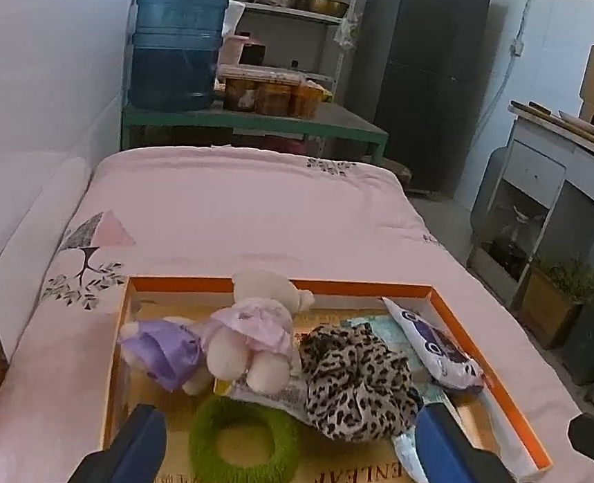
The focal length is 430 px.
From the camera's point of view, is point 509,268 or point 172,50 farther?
point 509,268

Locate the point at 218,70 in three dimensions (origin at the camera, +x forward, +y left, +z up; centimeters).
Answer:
(120.3, 23.2, 52.2)

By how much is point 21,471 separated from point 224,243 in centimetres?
33.6

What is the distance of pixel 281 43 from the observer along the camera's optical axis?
2.294 m

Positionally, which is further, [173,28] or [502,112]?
[502,112]

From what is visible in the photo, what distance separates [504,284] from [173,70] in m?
1.435

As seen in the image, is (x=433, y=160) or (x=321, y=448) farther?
(x=433, y=160)

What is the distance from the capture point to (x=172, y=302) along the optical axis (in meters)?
0.359

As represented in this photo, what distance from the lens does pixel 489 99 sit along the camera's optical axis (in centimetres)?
231.4

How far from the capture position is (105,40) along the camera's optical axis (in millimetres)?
683

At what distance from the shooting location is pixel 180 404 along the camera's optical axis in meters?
0.270

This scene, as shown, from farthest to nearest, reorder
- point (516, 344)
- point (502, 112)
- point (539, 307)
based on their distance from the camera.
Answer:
1. point (502, 112)
2. point (539, 307)
3. point (516, 344)

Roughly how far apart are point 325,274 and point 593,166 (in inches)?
46.92

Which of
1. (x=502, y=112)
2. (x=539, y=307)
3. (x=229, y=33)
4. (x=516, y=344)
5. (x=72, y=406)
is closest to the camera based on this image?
(x=72, y=406)

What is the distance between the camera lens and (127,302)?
0.326m

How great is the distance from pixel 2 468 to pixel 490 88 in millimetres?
2728

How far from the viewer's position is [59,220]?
1.562 feet

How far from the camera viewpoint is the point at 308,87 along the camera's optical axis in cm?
124.1

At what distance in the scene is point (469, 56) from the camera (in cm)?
218.2

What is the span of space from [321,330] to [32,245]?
0.300 meters

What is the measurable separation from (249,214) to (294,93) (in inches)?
30.98

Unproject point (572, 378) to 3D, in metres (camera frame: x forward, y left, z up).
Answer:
(1.183, -0.958, -0.440)

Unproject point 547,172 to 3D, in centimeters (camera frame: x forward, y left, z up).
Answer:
(135.8, -91.5, 28.0)
